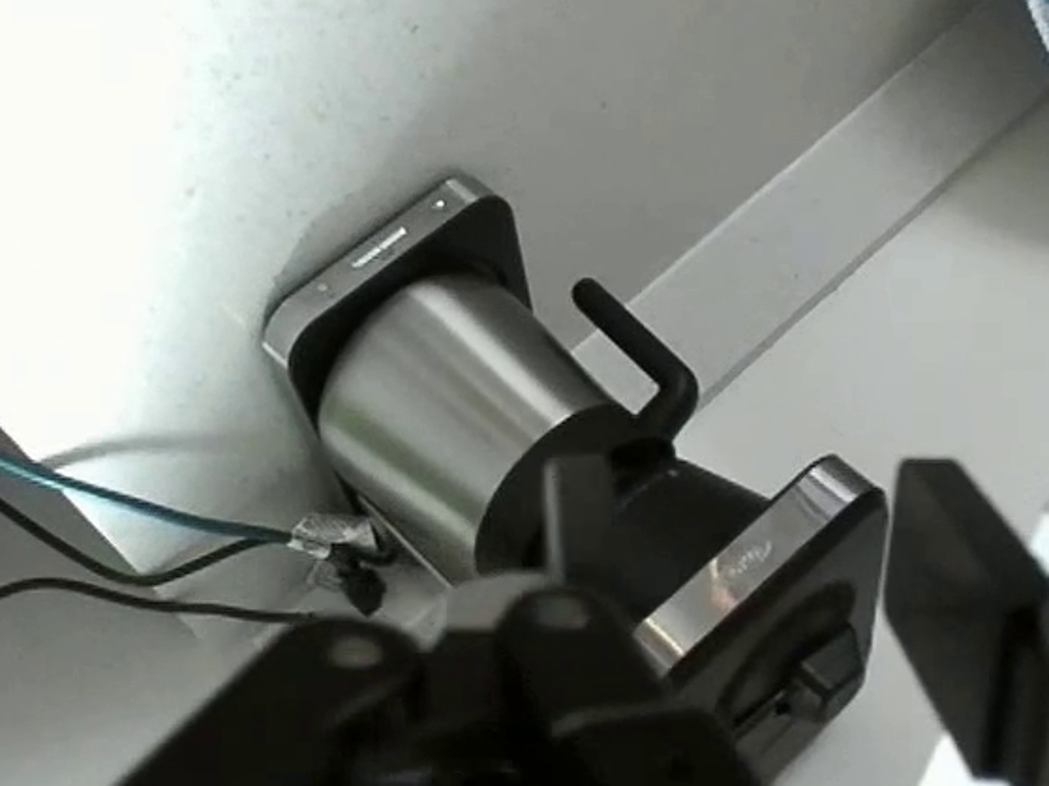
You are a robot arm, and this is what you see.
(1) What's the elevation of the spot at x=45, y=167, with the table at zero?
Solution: 0.0 centimeters.
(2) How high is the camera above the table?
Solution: 52.9 centimeters.
